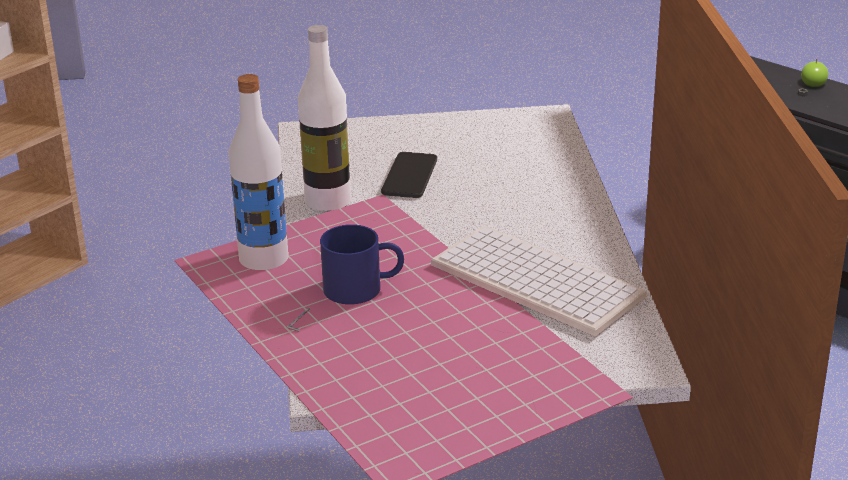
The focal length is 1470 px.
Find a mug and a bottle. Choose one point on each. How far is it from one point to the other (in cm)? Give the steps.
Mug: pixel (354, 263), depth ≈ 210.1 cm
Bottle: pixel (323, 130), depth ≈ 229.8 cm
Offset in the image plane ≈ 21.3 cm
Depth offset = 229.8 - 210.1 = 19.7 cm
Straight-line distance = sqrt(offset in the image plane^2 + depth offset^2) = sqrt(21.3^2 + 19.7^2) = 29.0 cm
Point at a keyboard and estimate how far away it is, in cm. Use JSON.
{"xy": [539, 280], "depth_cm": 215.1}
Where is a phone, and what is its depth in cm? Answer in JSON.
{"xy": [409, 174], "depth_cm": 245.6}
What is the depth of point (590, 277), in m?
2.16
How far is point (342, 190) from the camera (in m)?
2.37
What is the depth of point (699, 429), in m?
2.56
